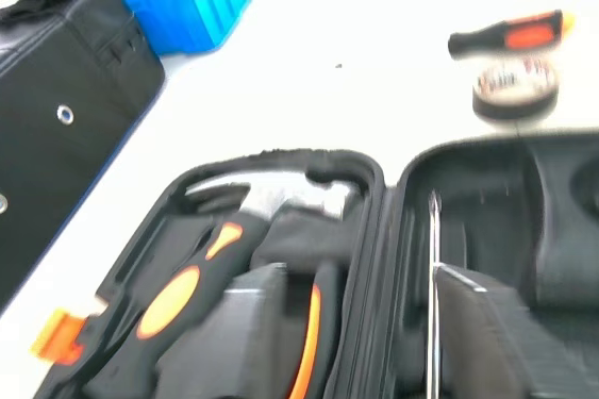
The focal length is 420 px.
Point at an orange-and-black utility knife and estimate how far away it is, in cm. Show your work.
Location: (539, 31)
Edges: (508, 20), (514, 50)
Span in pixels = sqrt((514 - 508)^2 + (50 - 20)^2) = 31 px
Actual span ≈ 2.1 cm
Depth = focal length * actual span / span in pixels = 420 * 2.1 / 31 = 28.5 cm
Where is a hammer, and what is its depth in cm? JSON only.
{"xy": [120, 388], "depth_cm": 17.9}
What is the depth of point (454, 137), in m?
0.263
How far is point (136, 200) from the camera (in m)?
0.314
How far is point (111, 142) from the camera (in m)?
0.367
